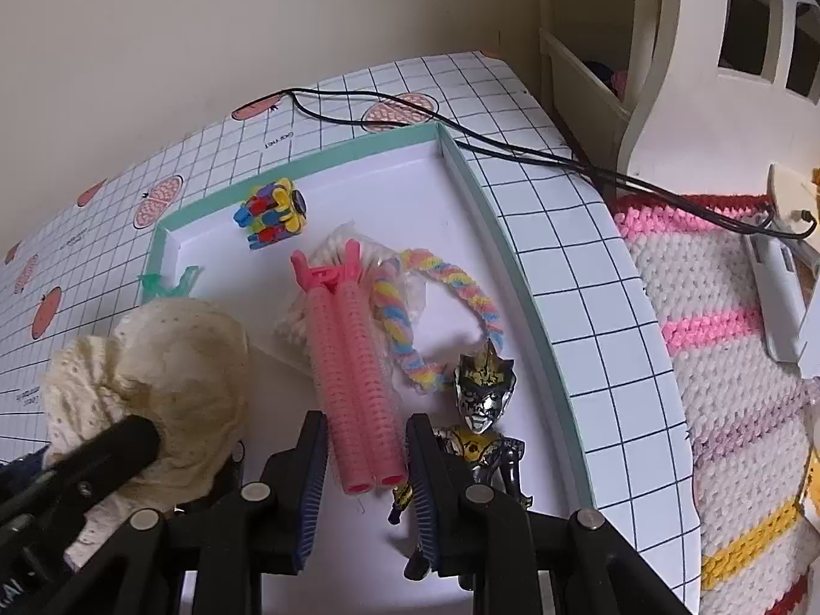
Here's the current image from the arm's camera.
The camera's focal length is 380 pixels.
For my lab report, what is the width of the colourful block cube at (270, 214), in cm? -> About 4.5cm.
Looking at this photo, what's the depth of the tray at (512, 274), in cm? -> Approximately 18.2cm.
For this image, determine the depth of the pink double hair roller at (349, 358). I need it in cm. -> Maybe 13.0cm.
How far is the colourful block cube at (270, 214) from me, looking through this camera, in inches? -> It's 8.9in away.
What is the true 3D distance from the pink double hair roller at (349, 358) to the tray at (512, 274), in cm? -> I get 10.3cm.
